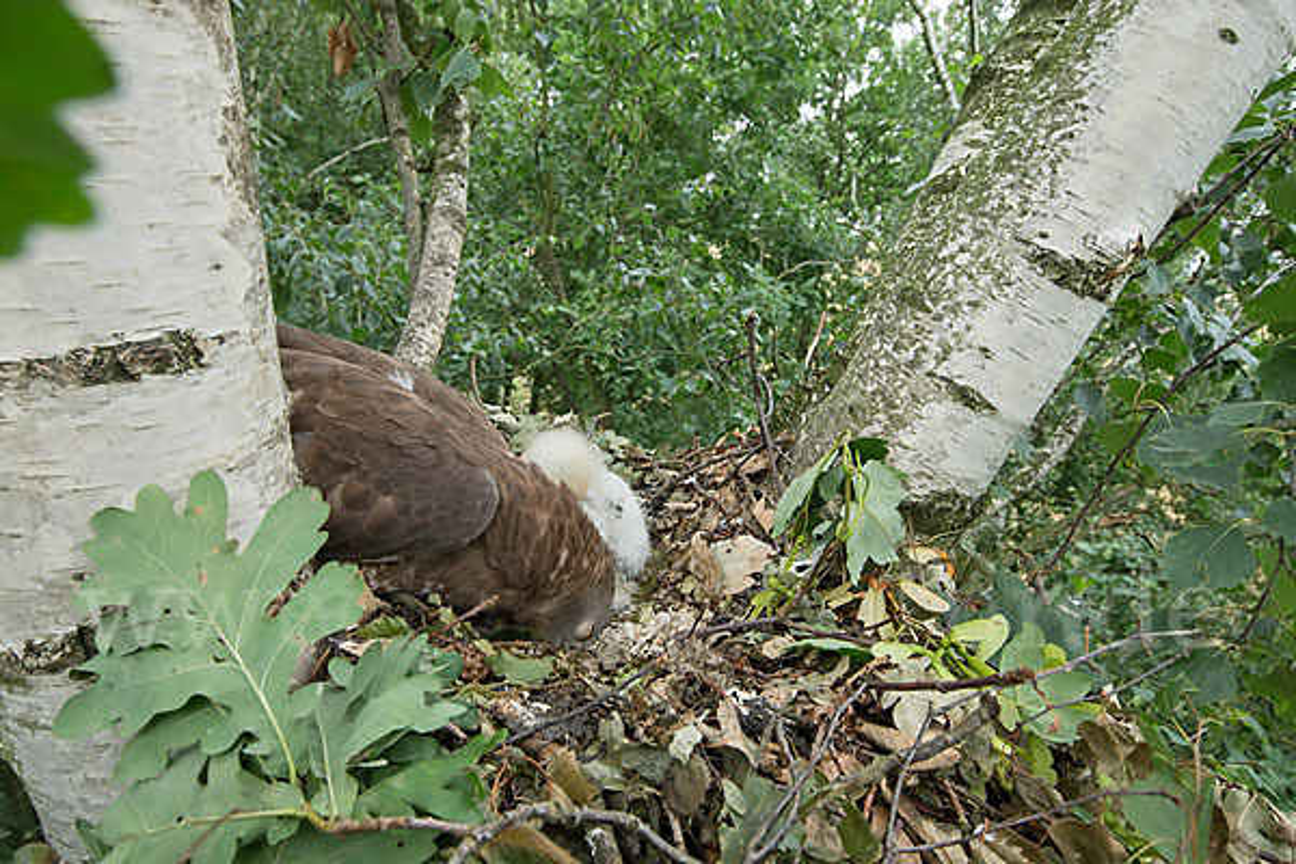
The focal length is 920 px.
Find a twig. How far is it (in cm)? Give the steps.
Pixel: (1040, 817)
Edges: (895, 852), (1178, 795)
Span in the image = sqrt((1178 - 895)^2 + (852 - 795)^2) = 289 px
Actual span ≈ 17.1 cm
Distance = focal length * actual span / span in the image = 920 * 17.1 / 289 = 54.4 cm
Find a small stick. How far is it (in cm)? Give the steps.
Pixel: (761, 400)
Edges: (748, 314), (780, 493)
Span in the image = sqrt((780 - 748)^2 + (493 - 314)^2) = 182 px
Actual span ≈ 18.9 cm
Distance = focal length * actual span / span in the image = 920 * 18.9 / 182 = 95.5 cm
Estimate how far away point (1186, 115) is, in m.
0.771
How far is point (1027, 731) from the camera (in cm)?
64.2
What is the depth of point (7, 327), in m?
0.473
